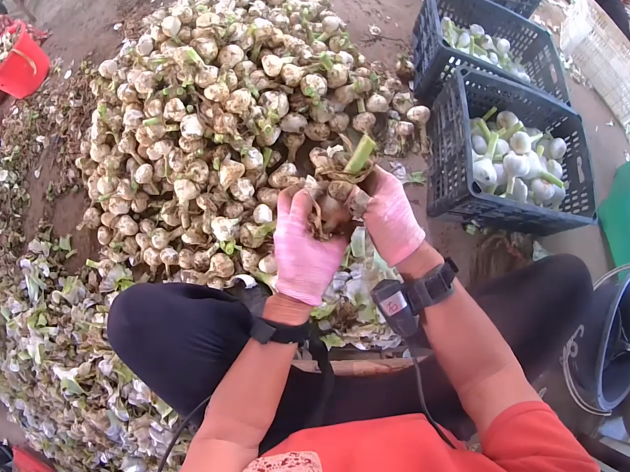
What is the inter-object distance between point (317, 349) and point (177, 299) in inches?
8.96

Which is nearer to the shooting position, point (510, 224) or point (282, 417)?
point (282, 417)

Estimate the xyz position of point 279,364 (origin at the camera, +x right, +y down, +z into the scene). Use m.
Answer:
(-0.035, 0.144, 0.325)

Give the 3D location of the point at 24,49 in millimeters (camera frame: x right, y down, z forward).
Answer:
(-994, -664, 564)

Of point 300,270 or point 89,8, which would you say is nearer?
point 300,270

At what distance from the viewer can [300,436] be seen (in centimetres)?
29.9

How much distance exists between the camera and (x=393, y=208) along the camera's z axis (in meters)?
0.33

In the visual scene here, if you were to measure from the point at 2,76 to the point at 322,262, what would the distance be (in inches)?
48.51

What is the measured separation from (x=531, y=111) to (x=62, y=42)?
1728 millimetres

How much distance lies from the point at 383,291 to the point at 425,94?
0.63 meters

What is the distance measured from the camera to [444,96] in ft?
2.06

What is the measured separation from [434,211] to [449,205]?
0.08 meters

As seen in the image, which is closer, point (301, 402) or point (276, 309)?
point (276, 309)

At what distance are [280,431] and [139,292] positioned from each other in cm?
24.3

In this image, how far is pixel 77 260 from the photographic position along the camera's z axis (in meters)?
0.69

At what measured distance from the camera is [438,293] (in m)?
0.32

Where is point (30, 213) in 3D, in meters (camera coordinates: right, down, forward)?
(-0.928, -0.058, 0.699)

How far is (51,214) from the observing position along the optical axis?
2.286ft

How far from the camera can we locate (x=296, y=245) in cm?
32.8

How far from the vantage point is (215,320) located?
1.204 feet

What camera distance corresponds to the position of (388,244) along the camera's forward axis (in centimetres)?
33.2

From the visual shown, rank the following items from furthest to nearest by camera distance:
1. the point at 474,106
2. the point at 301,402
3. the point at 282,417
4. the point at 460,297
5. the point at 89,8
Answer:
the point at 89,8, the point at 474,106, the point at 301,402, the point at 282,417, the point at 460,297

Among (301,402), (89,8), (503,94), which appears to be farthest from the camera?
(89,8)
